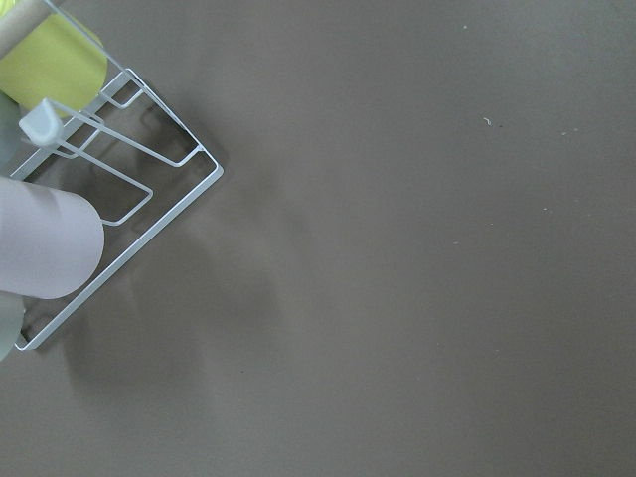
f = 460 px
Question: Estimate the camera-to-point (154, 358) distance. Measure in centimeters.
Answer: I'd estimate 38.5 cm.

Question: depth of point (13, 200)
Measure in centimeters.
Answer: That's 25.7 cm.

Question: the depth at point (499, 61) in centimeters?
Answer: Approximately 38.9 cm.

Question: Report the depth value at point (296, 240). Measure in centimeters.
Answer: Around 38.6 cm.

